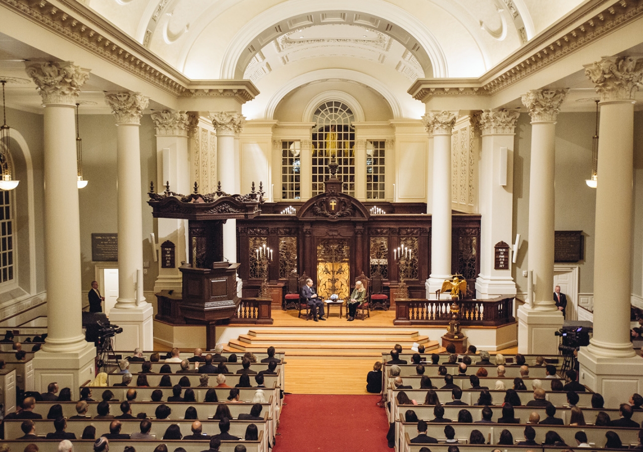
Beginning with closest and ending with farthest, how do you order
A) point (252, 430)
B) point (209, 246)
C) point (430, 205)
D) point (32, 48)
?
point (252, 430) → point (32, 48) → point (209, 246) → point (430, 205)

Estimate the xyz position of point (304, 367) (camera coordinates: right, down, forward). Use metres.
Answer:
(-0.44, 3.67, 14.12)

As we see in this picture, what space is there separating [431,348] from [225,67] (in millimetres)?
10575

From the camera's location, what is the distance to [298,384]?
506 inches

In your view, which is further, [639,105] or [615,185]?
[639,105]

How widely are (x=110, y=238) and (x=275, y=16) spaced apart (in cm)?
908

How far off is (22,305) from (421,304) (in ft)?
40.2

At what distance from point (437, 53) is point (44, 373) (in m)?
13.5

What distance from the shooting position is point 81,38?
34.4 feet

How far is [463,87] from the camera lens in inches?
655

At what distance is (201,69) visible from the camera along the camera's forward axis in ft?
56.0

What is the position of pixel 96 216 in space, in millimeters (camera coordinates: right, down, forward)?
(-7620, -315, 18438)

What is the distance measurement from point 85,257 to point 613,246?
15867 mm

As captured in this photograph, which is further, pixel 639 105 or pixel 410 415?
pixel 639 105

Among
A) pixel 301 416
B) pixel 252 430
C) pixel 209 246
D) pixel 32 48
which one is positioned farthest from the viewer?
pixel 209 246

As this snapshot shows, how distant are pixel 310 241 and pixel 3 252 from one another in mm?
9782

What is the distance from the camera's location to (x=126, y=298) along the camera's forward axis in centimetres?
1380

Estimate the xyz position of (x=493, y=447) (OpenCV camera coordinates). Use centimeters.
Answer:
(228, 294, 721)

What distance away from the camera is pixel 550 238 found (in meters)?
13.7

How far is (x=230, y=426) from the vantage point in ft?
26.8

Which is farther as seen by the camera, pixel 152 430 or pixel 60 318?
pixel 60 318

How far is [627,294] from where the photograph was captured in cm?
1003

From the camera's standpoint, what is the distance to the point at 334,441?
9.74m
